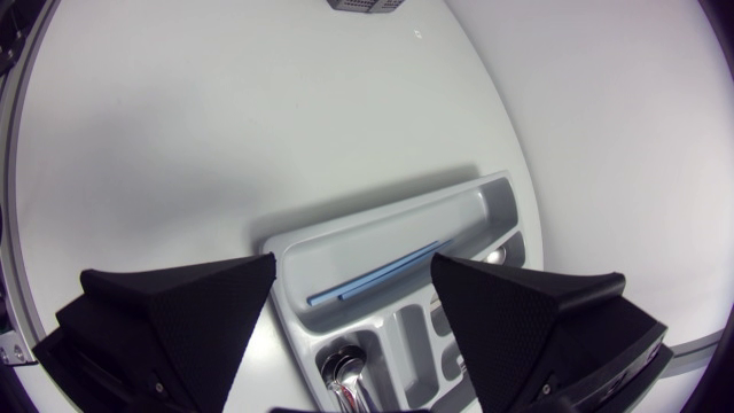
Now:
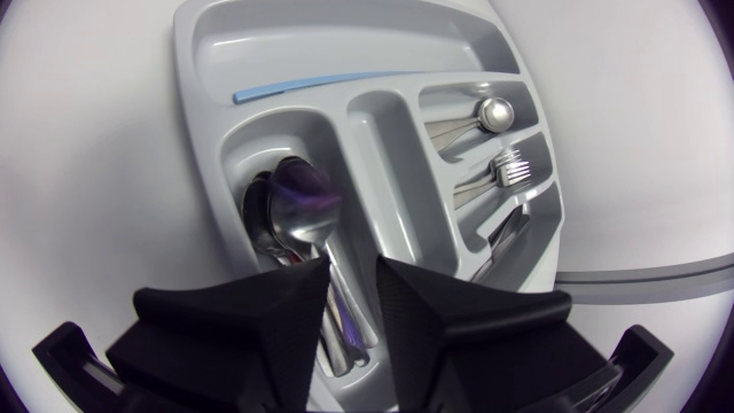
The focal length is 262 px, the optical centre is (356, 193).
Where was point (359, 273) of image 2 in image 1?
[380, 394]
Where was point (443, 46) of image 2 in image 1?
[459, 203]
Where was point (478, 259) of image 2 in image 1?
[453, 384]
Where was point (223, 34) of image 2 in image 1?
[298, 249]
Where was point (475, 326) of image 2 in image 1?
on the gripper
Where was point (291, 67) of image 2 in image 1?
[347, 269]
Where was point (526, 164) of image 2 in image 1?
hidden
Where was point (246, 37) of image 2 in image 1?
[314, 247]
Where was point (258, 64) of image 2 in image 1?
[324, 271]
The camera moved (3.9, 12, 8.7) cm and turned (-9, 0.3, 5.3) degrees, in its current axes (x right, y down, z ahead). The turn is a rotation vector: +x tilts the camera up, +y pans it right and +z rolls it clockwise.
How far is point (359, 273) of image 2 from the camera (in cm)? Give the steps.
Same point in image 1: (380, 394)
Lens distortion: too large to triangulate
Estimated depth: about 15.3 cm
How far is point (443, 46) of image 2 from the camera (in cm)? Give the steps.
Same point in image 1: (459, 203)
Lens distortion: too large to triangulate
Estimated depth: about 26.1 cm
